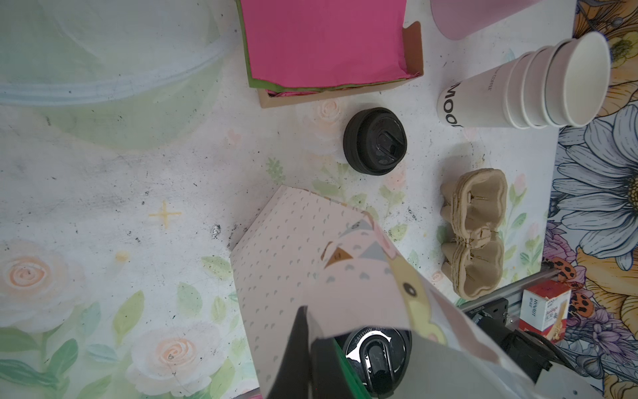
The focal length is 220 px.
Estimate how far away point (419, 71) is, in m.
0.294
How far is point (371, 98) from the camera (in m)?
0.335
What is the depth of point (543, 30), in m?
0.443
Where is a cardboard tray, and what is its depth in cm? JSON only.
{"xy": [413, 50], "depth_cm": 29.4}
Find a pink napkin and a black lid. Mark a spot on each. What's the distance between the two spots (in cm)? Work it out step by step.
Pink napkin: at (324, 43), depth ≈ 25.7 cm
Black lid: at (375, 142), depth ≈ 30.6 cm
Difference across the image ≈ 12.0 cm
Depth difference = 30.6 - 25.7 = 4.9 cm
Distance = sqrt(difference across the image^2 + depth difference^2) = sqrt(12.0^2 + 4.9^2) = 13.0 cm
